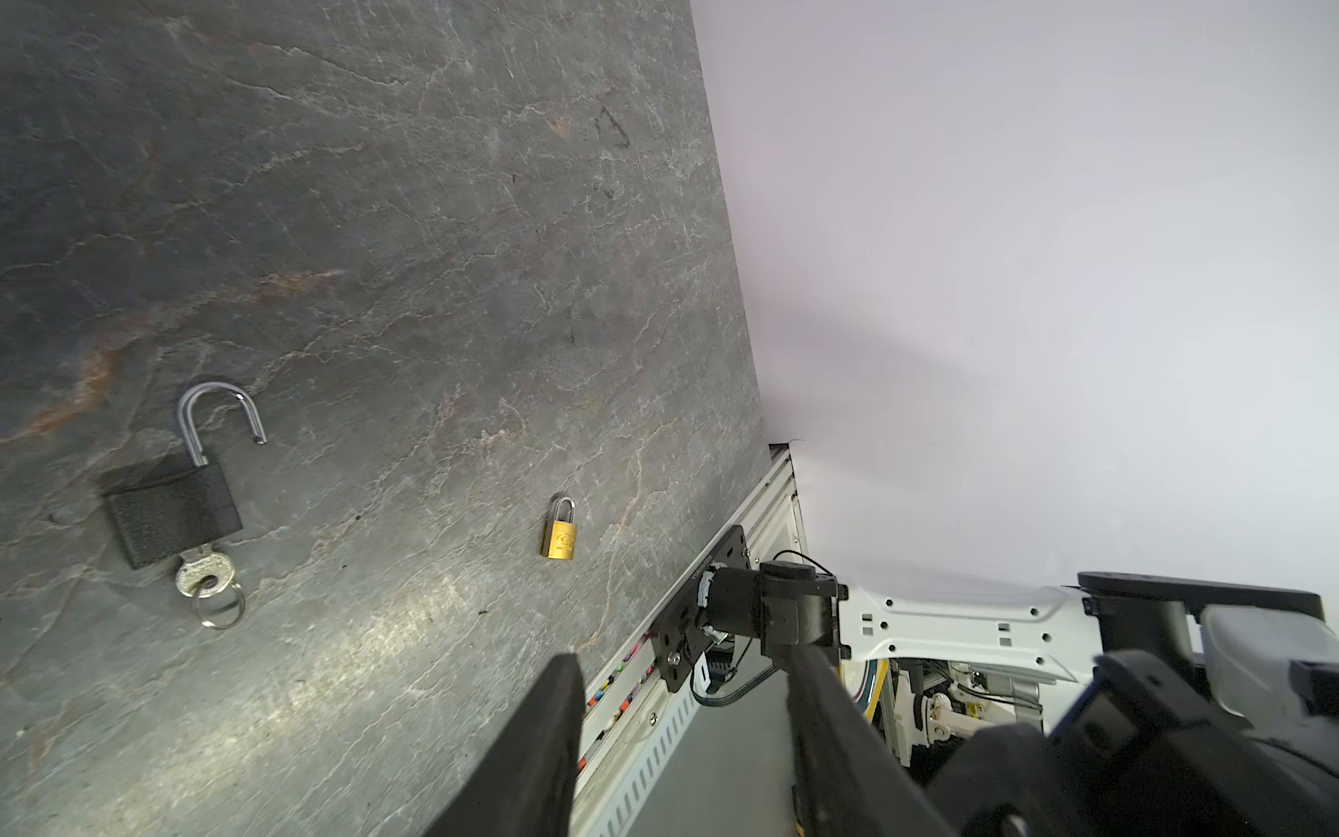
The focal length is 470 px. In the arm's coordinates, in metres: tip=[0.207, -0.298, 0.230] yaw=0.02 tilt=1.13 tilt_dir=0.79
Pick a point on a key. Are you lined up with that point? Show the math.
Key: at (206, 568)
Going straight down, the gripper lands at: (261, 599)
Error right in the picture ~ -0.021 m
Error up in the picture ~ 0.013 m
Picture right, in the arm's axes = (cos(yaw), sin(yaw)) = (cos(0.02), sin(0.02)) = (1.000, 0.020)
Picture up, in the arm's axes = (-sin(yaw), cos(yaw)) = (-0.020, 1.000)
Move = error right * picture right + error up * picture up = -0.021 * (1.000, 0.020) + 0.013 * (-0.020, 1.000) = (-0.021, 0.013) m
New position = tip + move = (0.207, -0.298) + (-0.021, 0.013) = (0.186, -0.285) m
Distance to move = sqrt((-0.021)**2 + 0.013**2) = 0.025 m
Lined up (within 0.02 m)? 0.025 >= 0.02, so no
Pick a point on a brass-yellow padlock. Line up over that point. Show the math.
Brass-yellow padlock: at (560, 550)
Going straight down, the gripper lands at: (261, 599)
Error right in the picture ~ 0.164 m
Error up in the picture ~ 0.012 m
Picture right, in the arm's axes = (cos(yaw), sin(yaw)) = (cos(0.02), sin(0.02)) = (1.000, 0.020)
Picture up, in the arm's axes = (-sin(yaw), cos(yaw)) = (-0.020, 1.000)
Move = error right * picture right + error up * picture up = 0.164 * (1.000, 0.020) + 0.012 * (-0.020, 1.000) = (0.164, 0.015) m
New position = tip + move = (0.207, -0.298) + (0.164, 0.015) = (0.371, -0.283) m
Distance to move = sqrt(0.164**2 + 0.015**2) = 0.165 m
Lined up before moving (within 0.02 m)? 0.165 >= 0.02, so no
